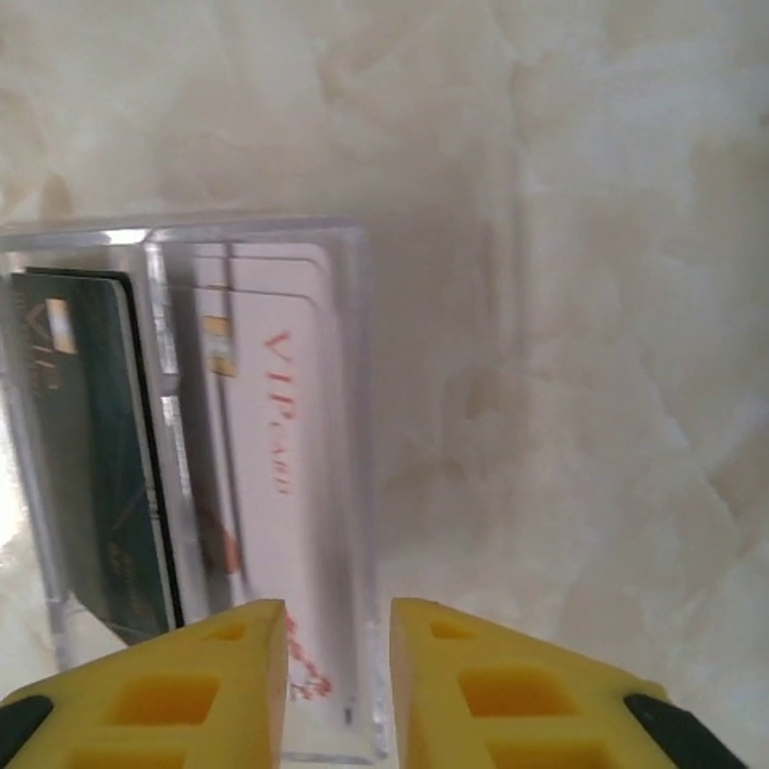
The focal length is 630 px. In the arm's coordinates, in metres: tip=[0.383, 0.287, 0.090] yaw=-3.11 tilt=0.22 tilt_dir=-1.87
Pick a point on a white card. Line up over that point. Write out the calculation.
White card: pixel (289, 447)
Spot straight below the gripper: (332, 567)
Error right in the image ≈ -0.007 m
Error up in the image ≈ 0.020 m
Image right, in the arm's axes = (cos(yaw), sin(yaw)) = (cos(-3.11), sin(-3.11)) = (-1.000, -0.032)
Image up, in the arm's axes = (-sin(yaw), cos(yaw)) = (0.032, -1.000)
Move = error right × image right + error up × image up = -0.007 × (-1.000, -0.032) + 0.020 × (0.032, -1.000) = (0.008, -0.020) m
New position = tip + move = (0.383, 0.287) + (0.008, -0.020) = (0.391, 0.267) m
Length of the move = √(0.008² + (-0.020)²) = 0.022 m
Lined up already (within 0.02 m)? 0.022 ≥ 0.02, so no
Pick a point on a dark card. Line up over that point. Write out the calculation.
Dark card: pixel (96, 465)
Spot straight below the gripper: (332, 567)
Error right in the image ≈ -0.047 m
Error up in the image ≈ 0.012 m
Image right, in the arm's axes = (cos(yaw), sin(yaw)) = (cos(-3.11), sin(-3.11)) = (-1.000, -0.032)
Image up, in the arm's axes = (-sin(yaw), cos(yaw)) = (0.032, -1.000)
Move = error right × image right + error up × image up = -0.047 × (-1.000, -0.032) + 0.012 × (0.032, -1.000) = (0.047, -0.010) m
New position = tip + move = (0.383, 0.287) + (0.047, -0.010) = (0.430, 0.277) m
Length of the move = √(0.047² + (-0.010)²) = 0.048 m
Lined up already (within 0.02 m)? 0.048 ≥ 0.02, so no
